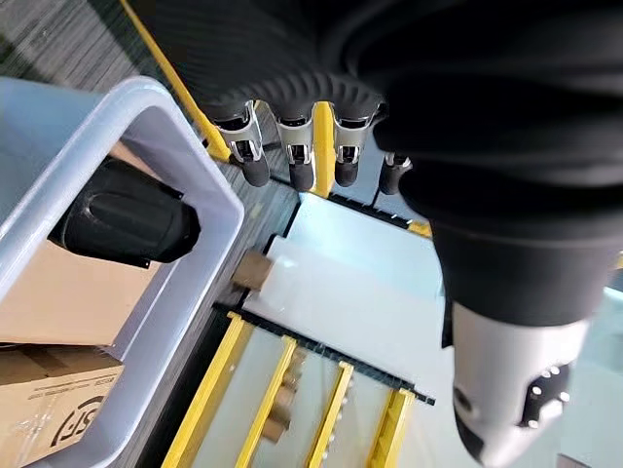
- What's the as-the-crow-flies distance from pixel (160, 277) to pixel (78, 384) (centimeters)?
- About 17.8 cm.
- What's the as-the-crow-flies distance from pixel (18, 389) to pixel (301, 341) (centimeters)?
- About 130.0 cm.
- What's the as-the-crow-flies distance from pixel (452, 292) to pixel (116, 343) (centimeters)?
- About 51.5 cm.
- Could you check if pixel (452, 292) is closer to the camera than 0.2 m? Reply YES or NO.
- YES.
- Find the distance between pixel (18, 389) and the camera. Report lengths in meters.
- About 0.282 m.
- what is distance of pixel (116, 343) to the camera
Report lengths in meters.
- About 0.449 m.
